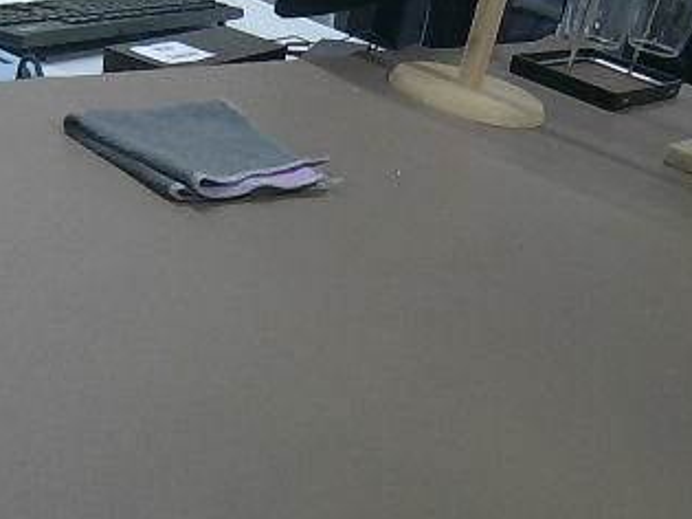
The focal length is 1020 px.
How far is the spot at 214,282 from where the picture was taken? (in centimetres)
Around 49.9 centimetres.
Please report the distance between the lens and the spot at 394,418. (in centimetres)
The camera is 41.8 centimetres from the spot at 394,418.
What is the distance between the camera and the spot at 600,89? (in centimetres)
106.9 centimetres.
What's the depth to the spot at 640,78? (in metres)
1.220 metres or so.
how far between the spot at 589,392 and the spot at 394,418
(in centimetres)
That's roughly 11.2 centimetres.
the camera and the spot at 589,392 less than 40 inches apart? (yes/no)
yes
